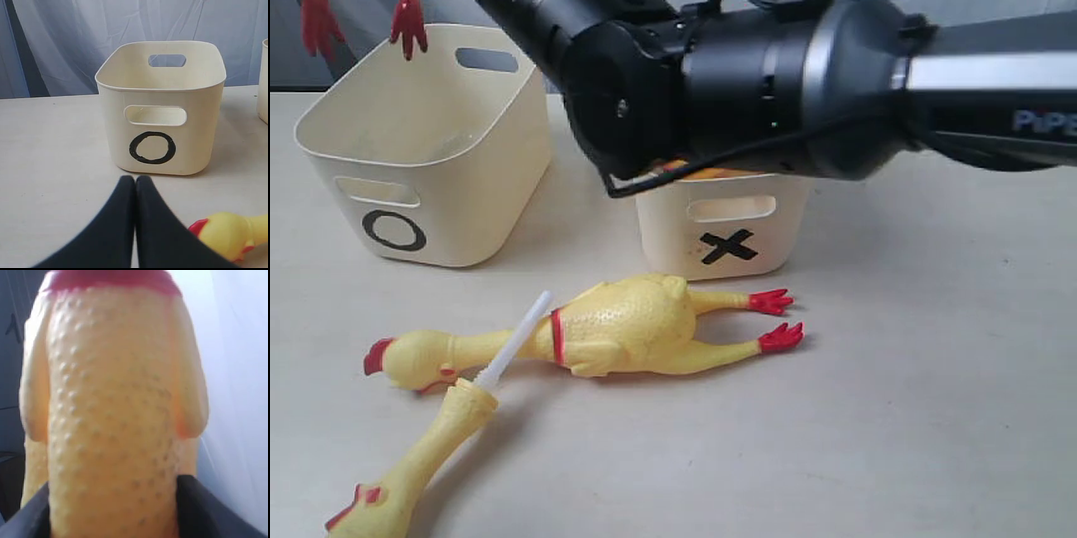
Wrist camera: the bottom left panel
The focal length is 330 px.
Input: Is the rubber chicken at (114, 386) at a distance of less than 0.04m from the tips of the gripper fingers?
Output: no
